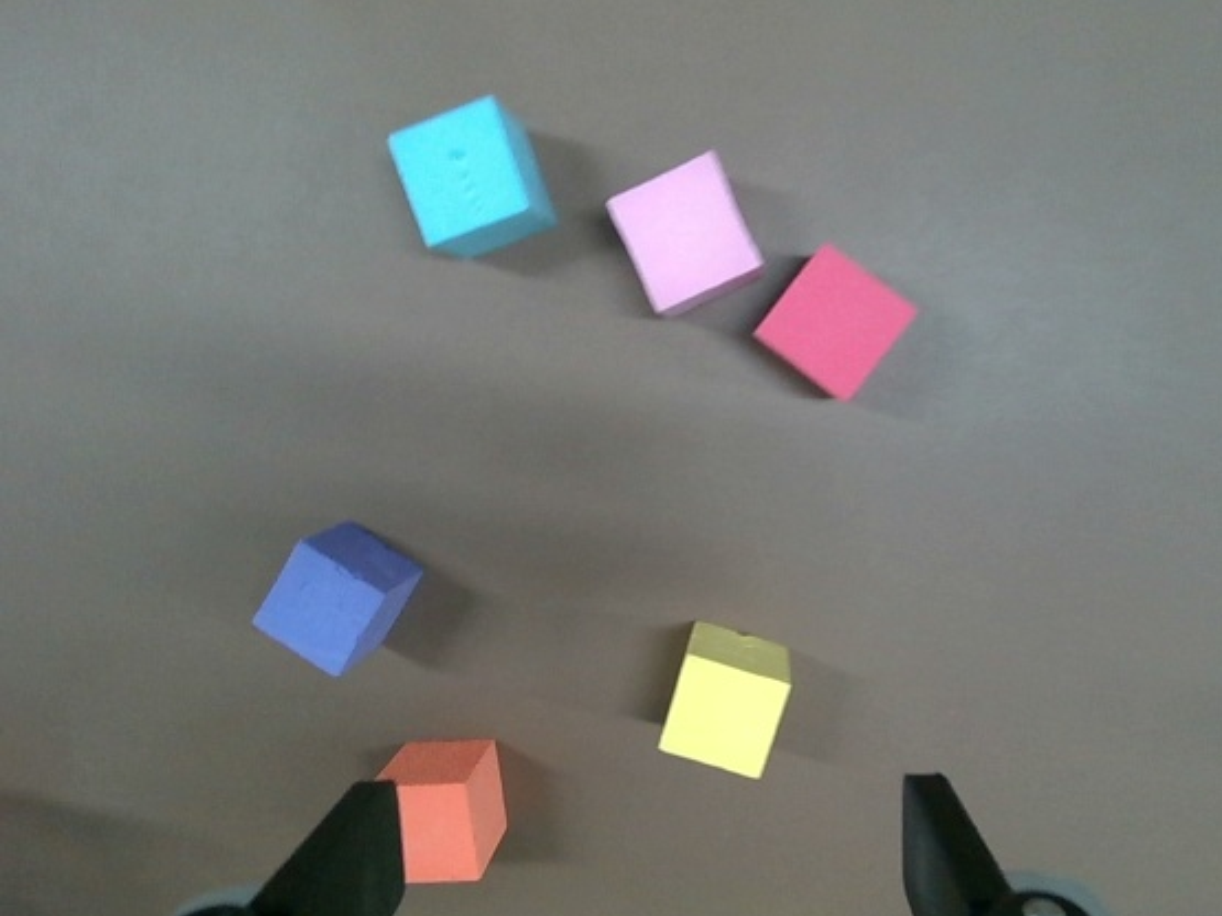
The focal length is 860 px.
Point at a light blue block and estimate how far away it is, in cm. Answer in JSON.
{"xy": [467, 166], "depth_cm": 43.3}
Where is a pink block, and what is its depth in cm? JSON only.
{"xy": [683, 230], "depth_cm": 43.4}
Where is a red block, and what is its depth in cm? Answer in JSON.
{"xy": [448, 780], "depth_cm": 49.1}
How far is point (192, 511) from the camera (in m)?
0.535
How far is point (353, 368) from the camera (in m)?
0.514
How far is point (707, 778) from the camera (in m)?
0.538
